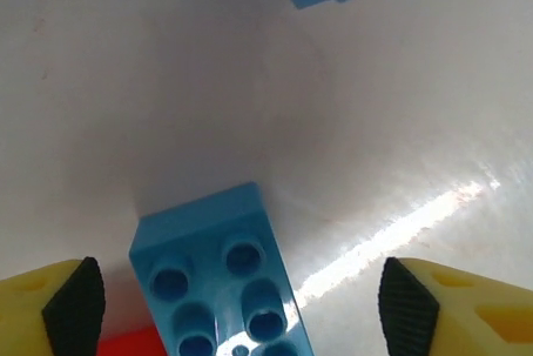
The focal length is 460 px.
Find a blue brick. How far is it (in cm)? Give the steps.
Location: (222, 300)
Edges: (158, 329), (291, 285)
Size in the image = sqrt((291 - 158)**2 + (329 - 285)**2) = 140 px
Physical size ~ 3.1 cm
Distance from the camera = focal length * physical size / size in the image = 460 * 3.1 / 140 = 10.2 cm
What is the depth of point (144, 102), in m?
0.11
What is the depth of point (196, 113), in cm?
11.5
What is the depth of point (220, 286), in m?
0.10
